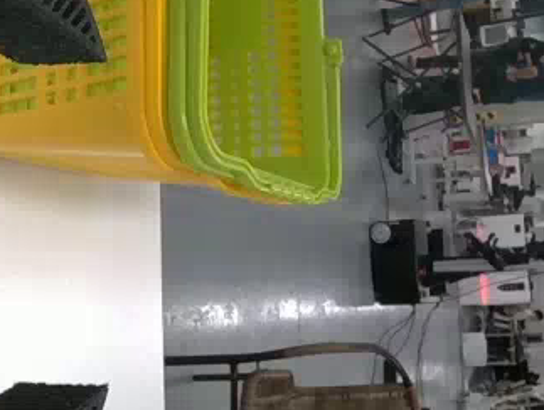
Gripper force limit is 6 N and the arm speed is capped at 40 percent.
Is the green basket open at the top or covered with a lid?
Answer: The green basket is open, with no lid on it.
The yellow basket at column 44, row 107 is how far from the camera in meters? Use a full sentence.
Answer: The scene depth at the yellow basket at column 44, row 107 is 0.40 m.
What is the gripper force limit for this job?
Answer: The gripper force limit is 6 N.
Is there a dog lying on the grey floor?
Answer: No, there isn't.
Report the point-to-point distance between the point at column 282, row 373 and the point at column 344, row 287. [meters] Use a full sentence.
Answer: Between the point at column 282, row 373 and the point at column 344, row 287, the distance is 2.19 m.
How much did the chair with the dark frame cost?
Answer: The photo can't tell me that.
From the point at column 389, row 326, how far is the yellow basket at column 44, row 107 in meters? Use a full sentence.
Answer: The 3D distance between the point at column 389, row 326 and the yellow basket at column 44, row 107 comes to 4.79 m.
